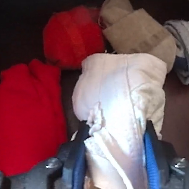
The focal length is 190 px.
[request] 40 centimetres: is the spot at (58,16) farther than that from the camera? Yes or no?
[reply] No.
